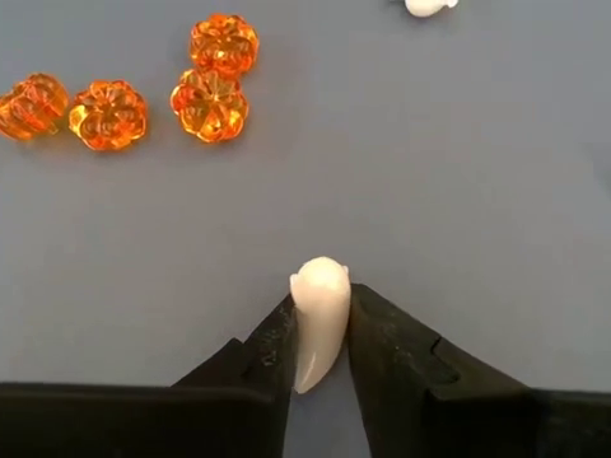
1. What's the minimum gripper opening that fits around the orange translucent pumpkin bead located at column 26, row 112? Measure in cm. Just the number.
2.4
